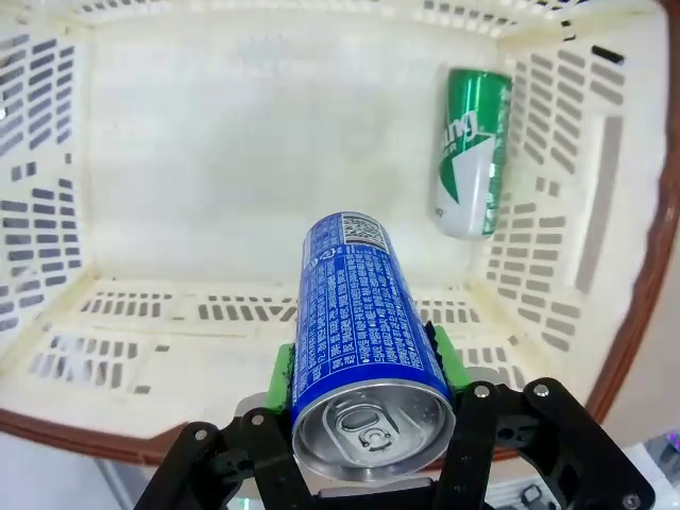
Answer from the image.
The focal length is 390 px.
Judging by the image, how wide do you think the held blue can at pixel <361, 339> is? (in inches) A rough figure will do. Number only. 2
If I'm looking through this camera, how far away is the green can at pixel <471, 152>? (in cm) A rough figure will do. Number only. 27
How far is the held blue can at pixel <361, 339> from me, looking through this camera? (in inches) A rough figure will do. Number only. 5
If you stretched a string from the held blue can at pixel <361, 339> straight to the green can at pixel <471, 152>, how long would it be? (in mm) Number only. 206
